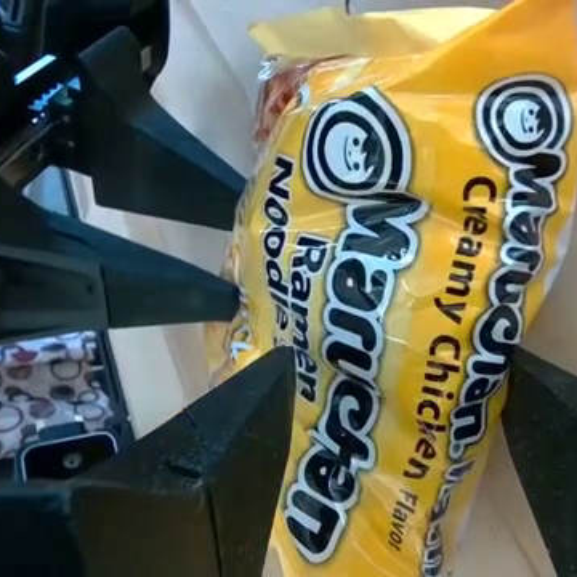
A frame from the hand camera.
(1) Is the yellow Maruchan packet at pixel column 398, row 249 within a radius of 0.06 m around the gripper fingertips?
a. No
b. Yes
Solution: b. Yes
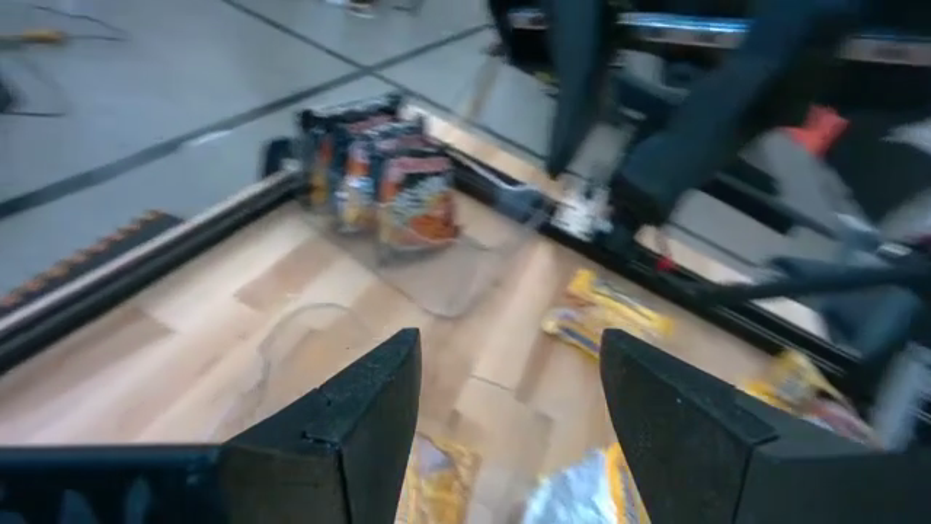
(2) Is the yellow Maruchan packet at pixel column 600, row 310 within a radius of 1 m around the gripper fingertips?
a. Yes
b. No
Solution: a. Yes
